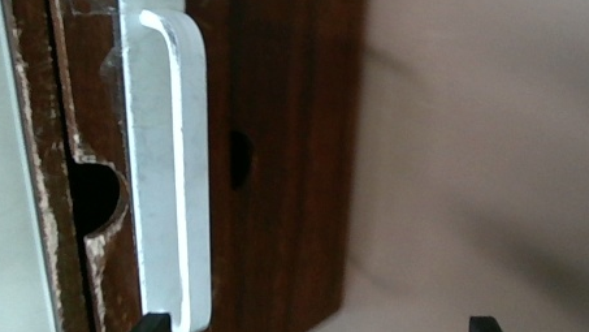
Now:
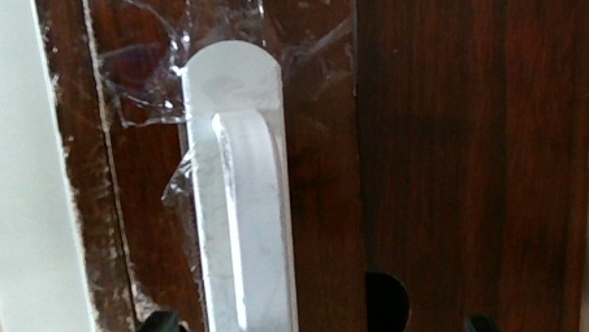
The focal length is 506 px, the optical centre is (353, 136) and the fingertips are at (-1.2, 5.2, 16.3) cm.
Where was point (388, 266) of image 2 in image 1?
[243, 126]
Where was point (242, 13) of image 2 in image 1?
out of view
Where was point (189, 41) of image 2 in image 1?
out of view
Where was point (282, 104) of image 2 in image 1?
[185, 7]
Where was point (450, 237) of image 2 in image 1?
[280, 107]
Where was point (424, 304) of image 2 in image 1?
[263, 153]
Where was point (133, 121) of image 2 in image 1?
[80, 11]
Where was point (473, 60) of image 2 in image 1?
out of view
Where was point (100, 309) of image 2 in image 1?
[42, 157]
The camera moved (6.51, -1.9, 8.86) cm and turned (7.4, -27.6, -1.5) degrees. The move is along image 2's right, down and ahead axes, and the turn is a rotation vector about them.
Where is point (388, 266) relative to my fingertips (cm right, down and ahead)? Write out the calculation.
Match in image 1: (243, 126)
Lens distortion: small
Corrected for the turn = (243, 126) rotated by (-7.4, 27.6, 1.5) degrees = (492, 194)
Parallax in x = 492 − 388 = 104 px
Pixels from centre = 492 − 353 = 139 px
Depth = (focal length × move right − pixels from centre × move ahead) ÷ parallax = (506 × 6.51 − 139 × 8.86) ÷ 104 = (3294.06 − 1231.54) ÷ 104 = 2062.52 ÷ 104 = 19.8 cm
Right of the camera = (x − centre x) × depth ÷ focal length = (388 − 353) × 19.8 ÷ 506 = 1.4 cm
Down from the camera = (y − centre y) × depth ÷ focal length = (266 − 136) × 19.8 ÷ 506 = 5.1 cm
Offset = (right, down, depth) − fingertips = (1.4, 5.1, 19.8) − (-1.2, 5.2, 16.3) = (2.6, -0.1, 3.5) cm
Would closing now pinch that exact spot? no
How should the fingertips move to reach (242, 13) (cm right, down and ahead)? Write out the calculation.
Match in image 1: out of view, so can't triangulate
Estimated depth ≈ 15.7 cm
Right of the camera = (x − centre x) × depth ÷ focal length = (242 − 353) × 15.7 ÷ 506 = -3.4 cm
Down from the camera = (y − centre y) × depth ÷ focal length = (13 − 136) × 15.7 ÷ 506 = -3.8 cm
Offset = (right, down, depth) − fingertips = (-3.4, -3.8, 15.7) − (-1.2, 5.2, 16.3) = (-2.2, -9.0, -0.6) cm
Would closing now pinch that exact spot? no
